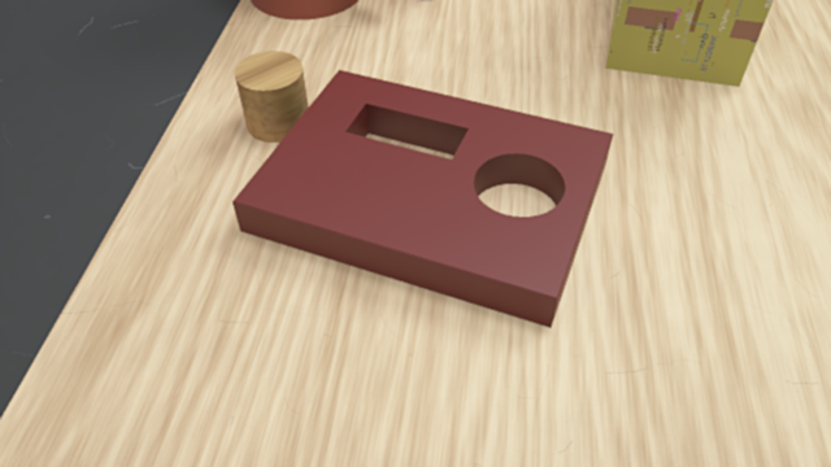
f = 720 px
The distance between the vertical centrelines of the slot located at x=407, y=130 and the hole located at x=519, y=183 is 2.5 inches.
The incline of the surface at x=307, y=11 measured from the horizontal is 90°.
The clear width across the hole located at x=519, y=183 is 1.6 inches.
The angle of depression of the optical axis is 48°.
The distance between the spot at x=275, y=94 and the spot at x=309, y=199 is 2.6 inches.
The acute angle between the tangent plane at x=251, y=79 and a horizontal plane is 0°.
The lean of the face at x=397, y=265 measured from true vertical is 0°.
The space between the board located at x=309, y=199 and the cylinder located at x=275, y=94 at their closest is 0.2 inches.
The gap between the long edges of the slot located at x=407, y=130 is 1.0 inches.
